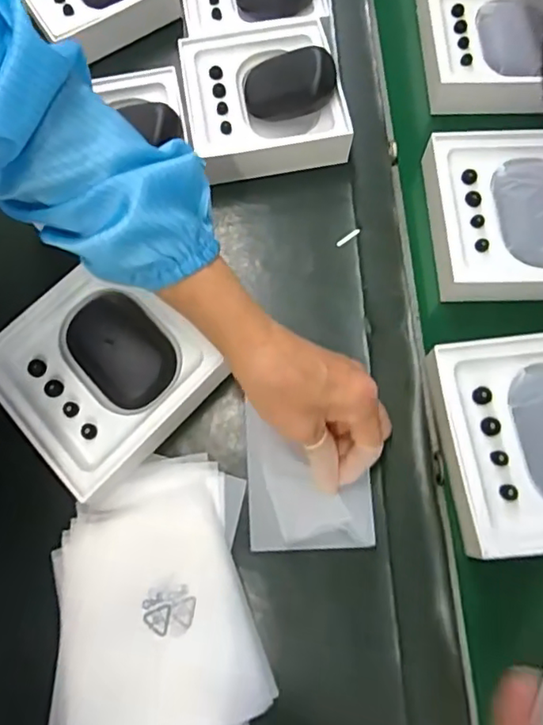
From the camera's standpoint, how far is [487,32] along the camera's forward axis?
51.4cm

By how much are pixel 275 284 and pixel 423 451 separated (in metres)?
0.169

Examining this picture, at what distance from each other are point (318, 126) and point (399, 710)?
1.360 ft

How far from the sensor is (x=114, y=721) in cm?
42.1

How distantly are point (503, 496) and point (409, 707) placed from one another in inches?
5.48

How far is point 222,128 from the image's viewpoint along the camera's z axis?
1.589ft

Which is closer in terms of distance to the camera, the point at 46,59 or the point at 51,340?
the point at 46,59

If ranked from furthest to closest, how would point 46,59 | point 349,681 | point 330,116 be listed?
point 330,116, point 349,681, point 46,59

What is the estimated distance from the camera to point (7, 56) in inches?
10.27

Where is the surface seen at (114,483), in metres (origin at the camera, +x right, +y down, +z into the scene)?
(-0.115, 0.081, 0.457)

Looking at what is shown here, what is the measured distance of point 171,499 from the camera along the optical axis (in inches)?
17.54

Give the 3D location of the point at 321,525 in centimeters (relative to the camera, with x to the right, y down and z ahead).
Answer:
(3.2, 9.9, 42.1)

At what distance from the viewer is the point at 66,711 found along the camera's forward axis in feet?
1.390

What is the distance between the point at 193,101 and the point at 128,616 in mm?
401

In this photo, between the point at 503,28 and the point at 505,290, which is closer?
the point at 505,290

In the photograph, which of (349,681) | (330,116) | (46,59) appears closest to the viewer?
(46,59)

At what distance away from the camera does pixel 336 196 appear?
50.6cm

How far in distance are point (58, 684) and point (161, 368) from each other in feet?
0.666

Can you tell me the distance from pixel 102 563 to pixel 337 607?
0.160 meters

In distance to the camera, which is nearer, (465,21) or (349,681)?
(349,681)

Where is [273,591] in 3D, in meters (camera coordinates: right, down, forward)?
(0.000, 0.144, 0.443)

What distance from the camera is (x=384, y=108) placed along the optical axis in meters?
0.534

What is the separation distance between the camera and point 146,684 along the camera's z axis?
0.426m
